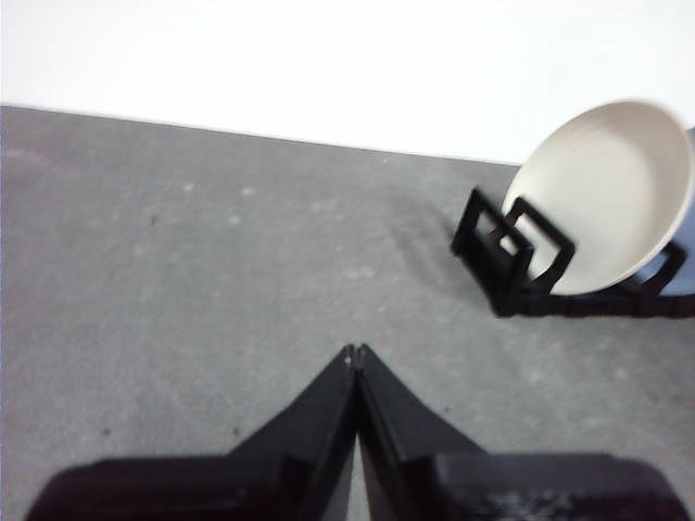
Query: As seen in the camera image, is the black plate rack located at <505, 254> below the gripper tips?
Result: Nope.
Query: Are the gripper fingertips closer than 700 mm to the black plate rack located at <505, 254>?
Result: Yep.
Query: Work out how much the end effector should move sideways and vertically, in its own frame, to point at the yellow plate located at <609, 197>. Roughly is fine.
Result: The alignment correction needed for the yellow plate located at <609, 197> in the end effector's frame is 0.25 m right and 0.04 m down.
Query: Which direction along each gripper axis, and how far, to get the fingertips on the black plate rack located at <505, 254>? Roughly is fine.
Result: Shift 0.15 m right, 0.09 m down and 0.34 m forward.
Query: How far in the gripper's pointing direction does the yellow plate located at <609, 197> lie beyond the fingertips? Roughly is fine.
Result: Roughly 0.37 m.
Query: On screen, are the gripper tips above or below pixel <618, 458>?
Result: The gripper tips appear above pixel <618, 458> in the picture.
